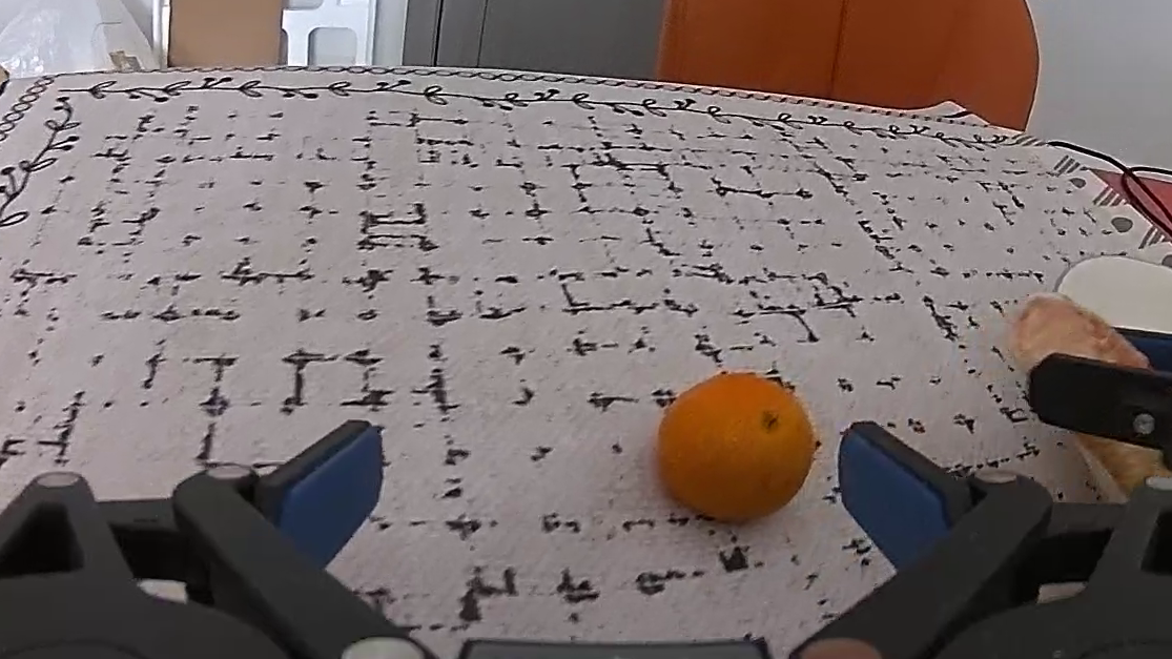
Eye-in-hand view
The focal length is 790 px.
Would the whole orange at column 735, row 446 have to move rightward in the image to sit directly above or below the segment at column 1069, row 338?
yes
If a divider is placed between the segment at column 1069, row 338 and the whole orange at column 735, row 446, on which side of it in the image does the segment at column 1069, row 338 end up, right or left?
right
